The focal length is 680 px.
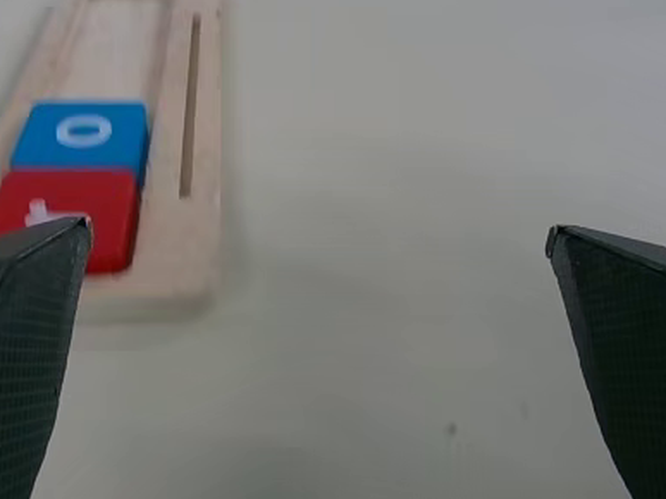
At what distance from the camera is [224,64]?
0.738ft

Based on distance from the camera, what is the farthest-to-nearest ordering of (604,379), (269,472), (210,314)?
(210,314), (269,472), (604,379)

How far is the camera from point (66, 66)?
212 mm

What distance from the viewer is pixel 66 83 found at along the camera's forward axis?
0.205m

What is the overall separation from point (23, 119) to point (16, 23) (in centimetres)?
7.3

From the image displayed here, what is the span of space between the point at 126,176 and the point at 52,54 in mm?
82

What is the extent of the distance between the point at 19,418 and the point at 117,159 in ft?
0.352

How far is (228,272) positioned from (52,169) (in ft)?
0.172

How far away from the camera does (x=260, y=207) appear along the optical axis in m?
0.176

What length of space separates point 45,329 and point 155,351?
0.061 m

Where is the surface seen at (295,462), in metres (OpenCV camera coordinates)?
(-0.007, 0.038, 0.122)

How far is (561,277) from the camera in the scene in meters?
0.105

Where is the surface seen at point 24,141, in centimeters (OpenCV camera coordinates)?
(-8.1, -2.8, 17.1)

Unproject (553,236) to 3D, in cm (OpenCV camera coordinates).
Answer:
(3.4, -0.2, 10.9)

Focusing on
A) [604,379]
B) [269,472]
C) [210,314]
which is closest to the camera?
[604,379]

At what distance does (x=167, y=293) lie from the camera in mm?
147

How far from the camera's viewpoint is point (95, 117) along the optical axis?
0.182 metres

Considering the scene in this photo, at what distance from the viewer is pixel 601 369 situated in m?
0.093

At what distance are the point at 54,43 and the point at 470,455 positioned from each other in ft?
0.612

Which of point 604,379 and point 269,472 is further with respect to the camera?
point 269,472

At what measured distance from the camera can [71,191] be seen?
0.158 meters
